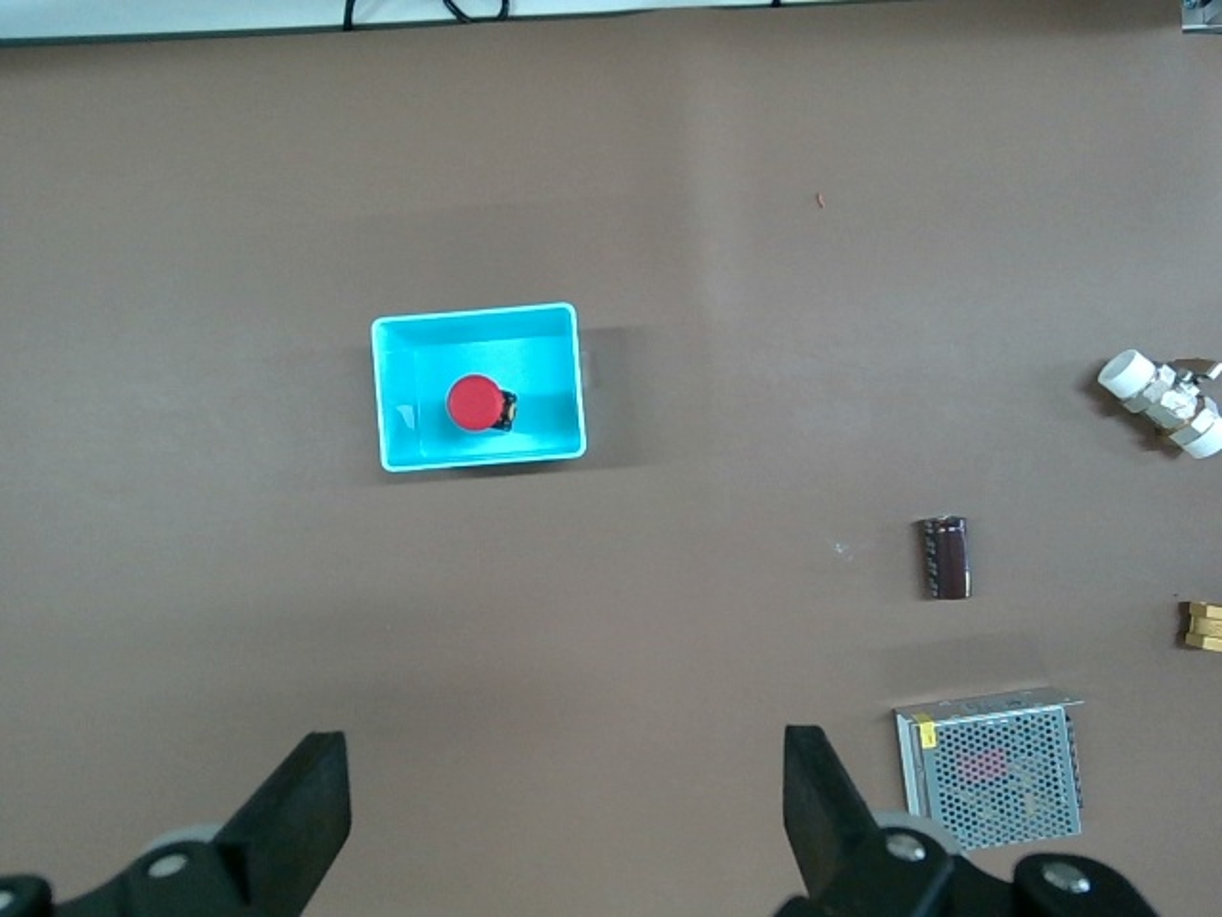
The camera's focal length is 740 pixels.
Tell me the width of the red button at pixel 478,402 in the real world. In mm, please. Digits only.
38
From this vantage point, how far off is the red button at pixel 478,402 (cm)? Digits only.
50.7
